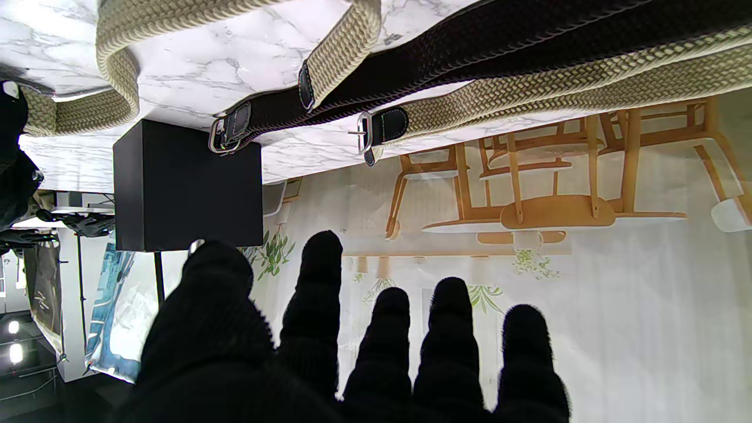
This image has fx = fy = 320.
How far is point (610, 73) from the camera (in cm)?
22.1
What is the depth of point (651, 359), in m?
0.485
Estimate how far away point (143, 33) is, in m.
0.174
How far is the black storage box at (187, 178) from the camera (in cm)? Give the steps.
Real size: about 13.8 cm
Edges: (186, 128), (189, 245)
Apparent size = sqrt((189 - 186)^2 + (245 - 128)^2) = 117 px
Distance = focal length * real size / apparent size = 320 * 13.8 / 117 = 37.7 cm
